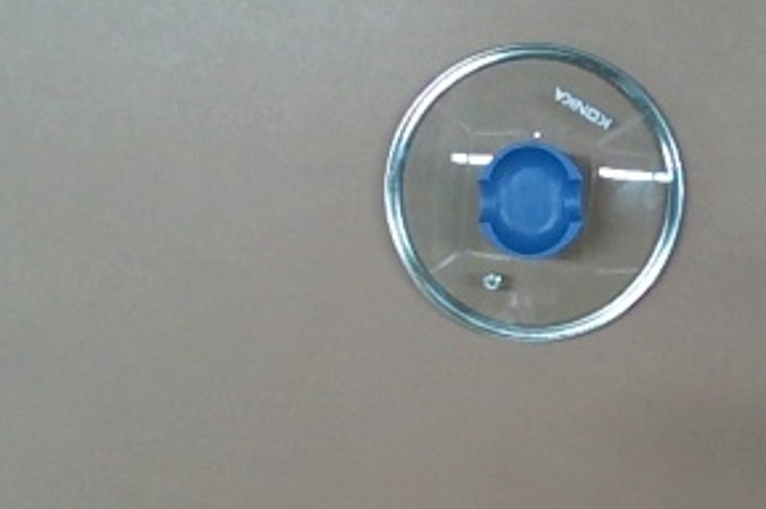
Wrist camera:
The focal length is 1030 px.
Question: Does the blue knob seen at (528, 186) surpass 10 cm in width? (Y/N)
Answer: N

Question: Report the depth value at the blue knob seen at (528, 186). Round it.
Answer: 0.52 m

